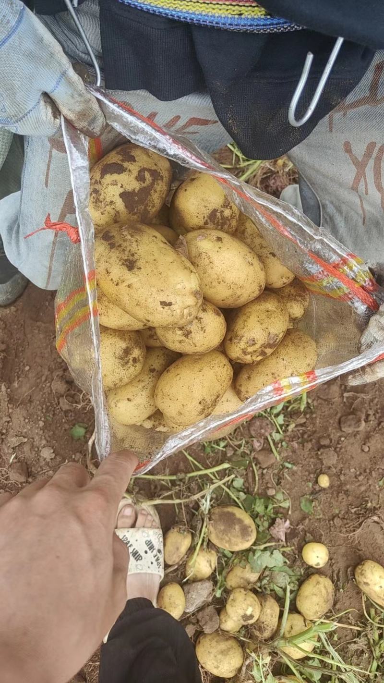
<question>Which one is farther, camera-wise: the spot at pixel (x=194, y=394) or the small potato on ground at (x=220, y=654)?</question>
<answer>The small potato on ground at (x=220, y=654) lies farther out.</answer>
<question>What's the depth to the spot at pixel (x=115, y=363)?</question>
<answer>Roughly 682 mm from the viewpoint.</answer>
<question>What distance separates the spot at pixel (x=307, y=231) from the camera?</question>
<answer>It's roughly 691 mm from the lens.</answer>
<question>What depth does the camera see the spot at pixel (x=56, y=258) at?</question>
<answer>It's about 783 mm away.</answer>
